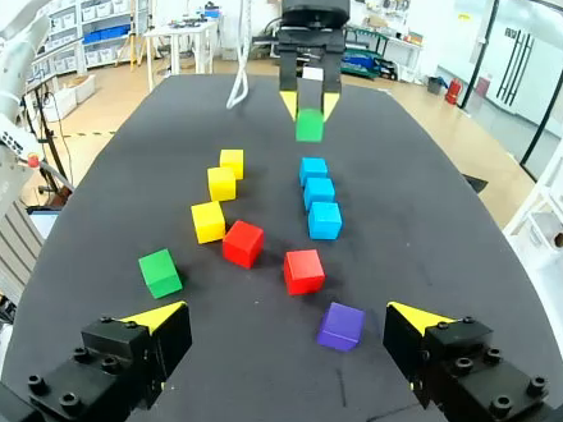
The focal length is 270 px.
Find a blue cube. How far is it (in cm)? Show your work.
Pixel: (324, 214)
Opposite edges: (325, 202), (325, 239)
Apparent span = 239 - 202 = 37 px
Real span ≈ 4.1 cm
Depth = focal length · real span / apparent span = 270 · 4.1 / 37 = 29.9 cm
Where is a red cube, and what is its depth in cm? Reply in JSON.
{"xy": [305, 275], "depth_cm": 23.2}
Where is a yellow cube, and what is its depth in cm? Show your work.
Pixel: (207, 215)
Opposite edges: (205, 204), (212, 240)
Apparent span = √((212 - 205)² + (240 - 204)²) = 37 px
Real span ≈ 3.8 cm
Depth = focal length · real span / apparent span = 270 · 3.8 / 37 = 27.7 cm
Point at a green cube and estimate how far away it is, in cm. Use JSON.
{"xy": [159, 273], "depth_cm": 20.7}
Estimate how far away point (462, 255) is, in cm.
31.4
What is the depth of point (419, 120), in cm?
280.3
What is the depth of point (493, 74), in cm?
296.8
